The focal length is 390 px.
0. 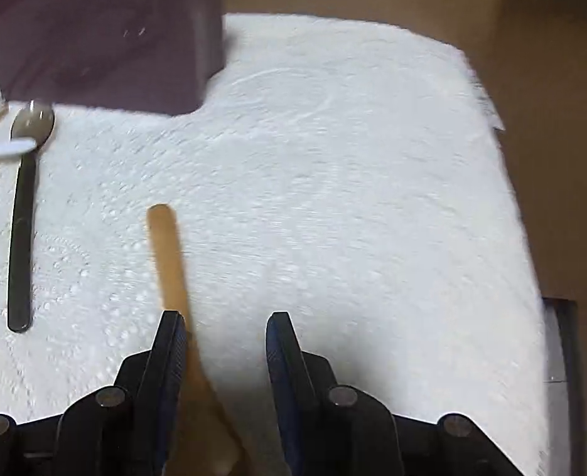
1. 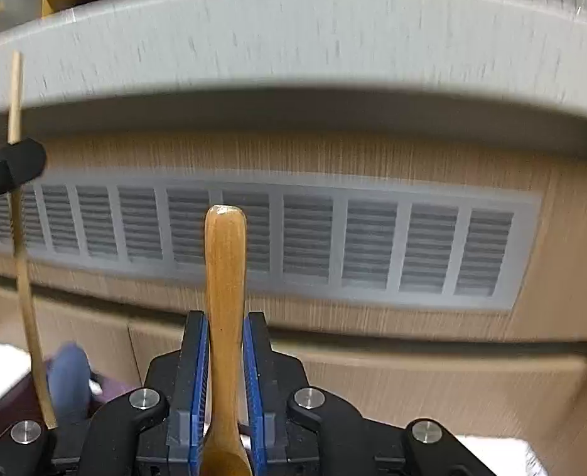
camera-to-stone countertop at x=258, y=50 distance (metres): 0.17
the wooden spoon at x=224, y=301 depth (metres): 0.10
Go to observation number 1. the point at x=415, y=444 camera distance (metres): 0.07
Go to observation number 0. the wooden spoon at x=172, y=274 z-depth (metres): 0.16
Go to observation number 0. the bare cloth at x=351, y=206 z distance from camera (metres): 0.19
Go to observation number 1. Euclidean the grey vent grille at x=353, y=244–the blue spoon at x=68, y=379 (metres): 0.19
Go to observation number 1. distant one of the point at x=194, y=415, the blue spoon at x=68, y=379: blue spoon at x=68, y=379
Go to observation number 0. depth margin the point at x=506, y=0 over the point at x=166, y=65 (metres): 0.08
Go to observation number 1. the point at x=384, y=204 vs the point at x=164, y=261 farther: point at x=164, y=261
